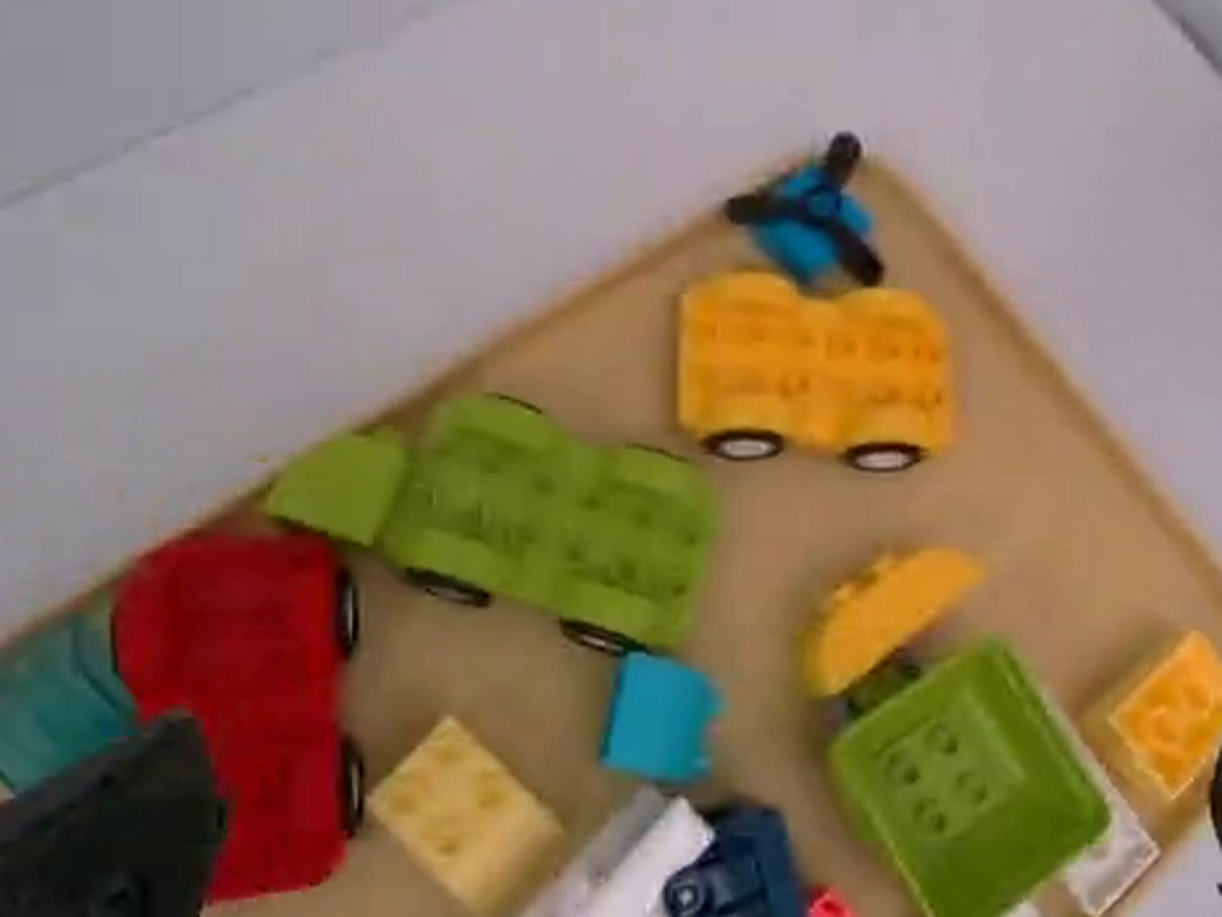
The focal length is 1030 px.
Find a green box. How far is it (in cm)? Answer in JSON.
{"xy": [971, 792], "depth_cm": 31.2}
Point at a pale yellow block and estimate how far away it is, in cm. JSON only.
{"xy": [466, 810], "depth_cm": 28.4}
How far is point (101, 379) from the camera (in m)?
0.323
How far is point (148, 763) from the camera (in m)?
0.084
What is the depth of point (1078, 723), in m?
0.348
